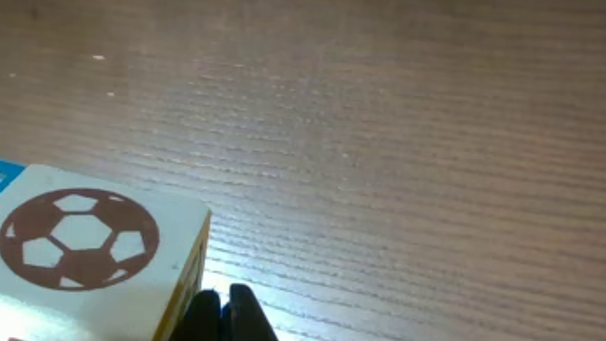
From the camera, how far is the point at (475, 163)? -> Around 9.5in.
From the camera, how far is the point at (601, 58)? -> Around 9.2in.
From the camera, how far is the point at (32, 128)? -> Around 9.7in.
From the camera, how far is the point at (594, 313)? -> Around 9.7in.
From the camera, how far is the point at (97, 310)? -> Around 2.8in.
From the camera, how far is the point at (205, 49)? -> Around 9.4in.
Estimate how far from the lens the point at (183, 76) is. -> Around 9.5in.
